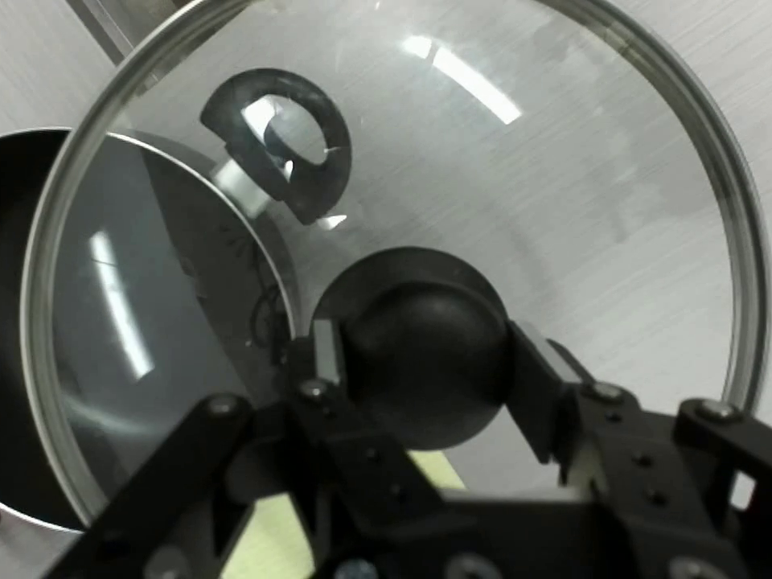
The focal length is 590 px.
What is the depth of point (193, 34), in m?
0.20
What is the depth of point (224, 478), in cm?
10.3
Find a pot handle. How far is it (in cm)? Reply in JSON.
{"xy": [304, 183], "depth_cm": 21.6}
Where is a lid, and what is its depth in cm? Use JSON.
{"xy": [311, 133], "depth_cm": 21.4}
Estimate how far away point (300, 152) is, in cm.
21.5
